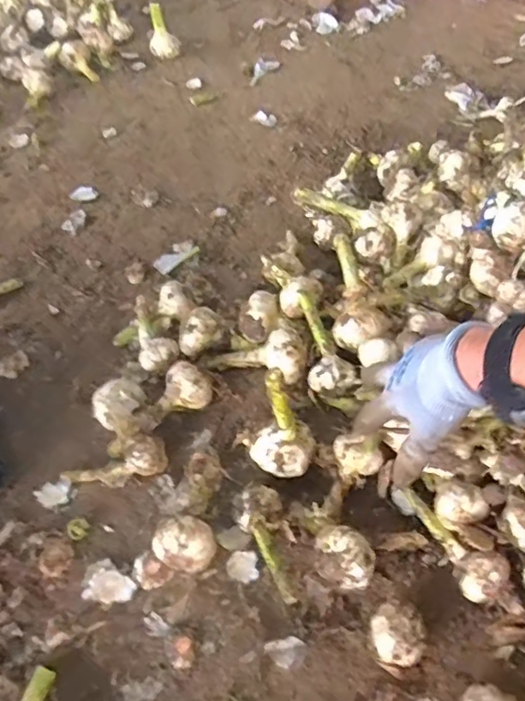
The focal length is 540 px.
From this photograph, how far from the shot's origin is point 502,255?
0.544 meters

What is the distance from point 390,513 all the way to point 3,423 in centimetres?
46.7

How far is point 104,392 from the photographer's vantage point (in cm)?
62.3

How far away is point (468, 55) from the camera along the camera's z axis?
113.0 centimetres

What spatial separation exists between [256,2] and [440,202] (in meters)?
1.003

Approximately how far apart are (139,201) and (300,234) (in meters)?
0.275

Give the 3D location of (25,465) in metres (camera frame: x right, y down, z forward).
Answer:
(-0.270, 0.132, 0.644)

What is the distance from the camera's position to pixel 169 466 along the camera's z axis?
1.986 ft

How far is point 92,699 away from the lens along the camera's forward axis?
0.483m

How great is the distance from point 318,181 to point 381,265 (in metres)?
0.307

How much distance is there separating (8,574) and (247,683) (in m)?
0.259

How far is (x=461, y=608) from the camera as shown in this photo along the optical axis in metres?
0.486

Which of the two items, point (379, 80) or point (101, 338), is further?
point (379, 80)

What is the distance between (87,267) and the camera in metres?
0.823

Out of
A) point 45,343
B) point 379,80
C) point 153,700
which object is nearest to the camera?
point 153,700

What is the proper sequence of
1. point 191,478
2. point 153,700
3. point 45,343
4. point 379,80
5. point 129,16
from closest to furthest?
1. point 153,700
2. point 191,478
3. point 45,343
4. point 379,80
5. point 129,16

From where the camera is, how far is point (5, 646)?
514 mm

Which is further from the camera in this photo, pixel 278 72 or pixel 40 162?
pixel 278 72

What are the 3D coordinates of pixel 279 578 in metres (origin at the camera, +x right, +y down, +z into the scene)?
(0.016, 0.200, 0.473)

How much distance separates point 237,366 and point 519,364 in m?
0.370

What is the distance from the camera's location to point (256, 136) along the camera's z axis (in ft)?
3.305

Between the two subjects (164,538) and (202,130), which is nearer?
(164,538)

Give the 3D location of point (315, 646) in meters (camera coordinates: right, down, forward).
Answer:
(0.048, 0.264, 0.479)
